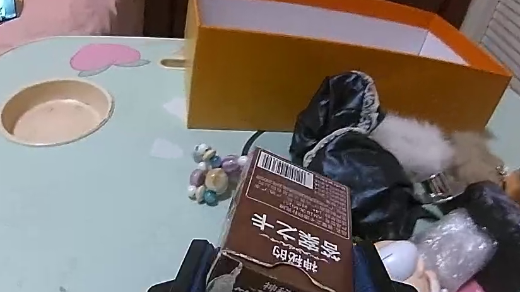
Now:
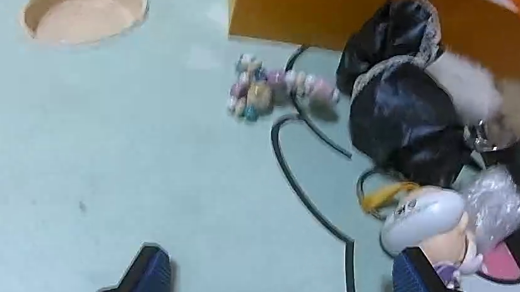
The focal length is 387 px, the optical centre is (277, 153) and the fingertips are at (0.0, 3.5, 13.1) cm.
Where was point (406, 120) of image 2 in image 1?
[352, 186]
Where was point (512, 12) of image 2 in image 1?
[459, 64]
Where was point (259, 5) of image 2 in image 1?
[213, 96]
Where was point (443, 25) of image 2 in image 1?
[383, 92]
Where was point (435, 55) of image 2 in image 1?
[376, 121]
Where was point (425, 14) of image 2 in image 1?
[362, 84]
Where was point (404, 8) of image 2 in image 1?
[342, 82]
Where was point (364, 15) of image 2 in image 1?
[310, 93]
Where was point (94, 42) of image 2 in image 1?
[66, 141]
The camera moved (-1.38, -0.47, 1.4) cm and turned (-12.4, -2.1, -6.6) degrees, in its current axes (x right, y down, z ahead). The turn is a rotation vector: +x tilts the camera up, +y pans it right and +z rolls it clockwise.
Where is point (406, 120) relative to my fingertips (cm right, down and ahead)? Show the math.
In image 1: (352, 186)
Lens distortion: too large to triangulate
Depth ≈ 15.6 cm
Right of the camera ≈ 5.4 cm
Down from the camera ≈ -1.4 cm
Offset = (right, down, depth) - fingertips = (5.4, -1.4, 15.6) - (0.0, 3.5, 13.1) = (5.4, -4.9, 2.5) cm
Between the fingers? no
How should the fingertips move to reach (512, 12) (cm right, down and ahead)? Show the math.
In image 1: (459, 64)
Lens distortion: too large to triangulate
Depth ≈ 20.2 cm
Right of the camera ≈ 15.1 cm
Down from the camera ≈ -9.0 cm
Offset = (right, down, depth) - fingertips = (15.1, -9.0, 20.2) - (0.0, 3.5, 13.1) = (15.1, -12.5, 7.1) cm
Between the fingers? no
